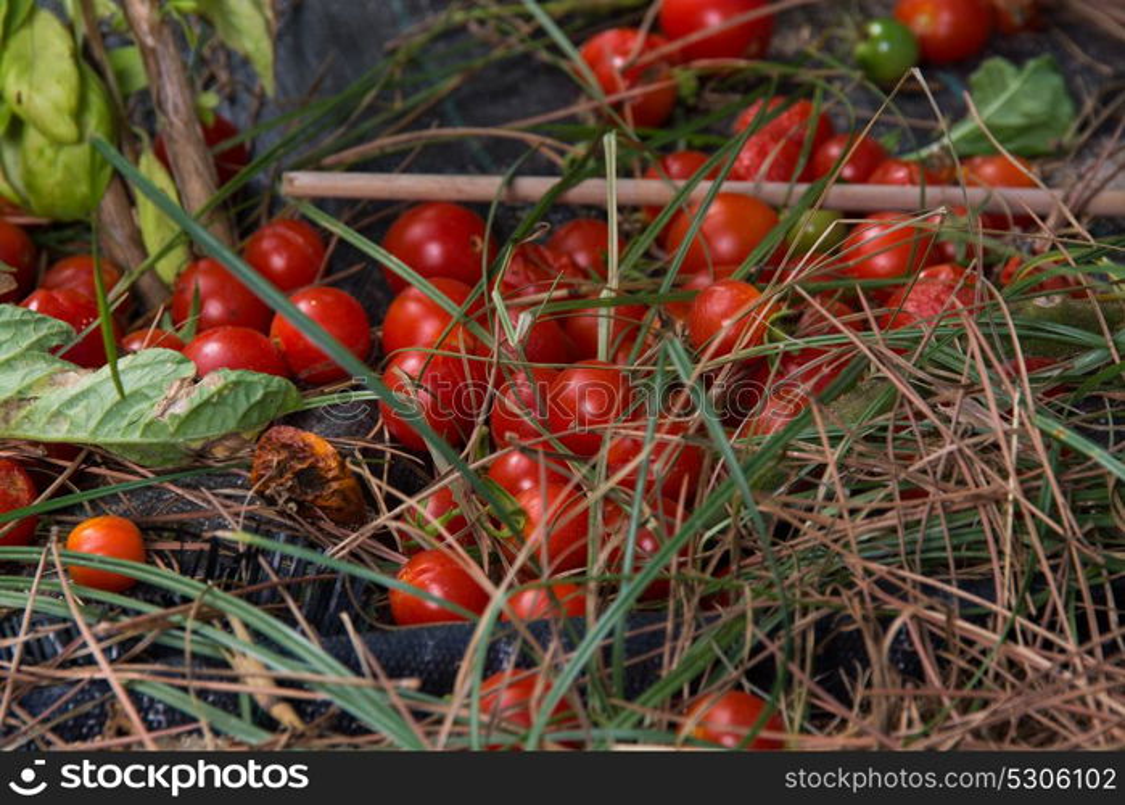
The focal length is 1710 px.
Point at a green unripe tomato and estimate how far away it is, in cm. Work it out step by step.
Position in the image: (887, 50)
Edges: (882, 86), (890, 18)
Apparent size = √((890 − 882)² + (86 − 18)²) = 68 px
Real size ≈ 2.1 cm
Distance = focal length × real size ÷ apparent size = 1710 × 2.1 ÷ 68 = 52.8 cm
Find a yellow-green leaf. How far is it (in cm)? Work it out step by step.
Position in the image: (160, 222)
Edges: (148, 150), (171, 280)
Apparent size = √((171 − 148)² + (280 − 150)²) = 132 px
Real size ≈ 3.5 cm
Distance = focal length × real size ÷ apparent size = 1710 × 3.5 ÷ 132 = 45.3 cm
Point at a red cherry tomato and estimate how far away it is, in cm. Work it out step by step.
Position in the image: (721, 232)
Edges: (668, 251), (776, 213)
Apparent size = √((776 − 668)² + (251 − 213)²) = 114 px
Real size ≈ 3.0 cm
Distance = focal length × real size ÷ apparent size = 1710 × 3.0 ÷ 114 = 45.0 cm
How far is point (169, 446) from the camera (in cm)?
39.7
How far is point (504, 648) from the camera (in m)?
0.354
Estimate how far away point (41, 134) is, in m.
0.443
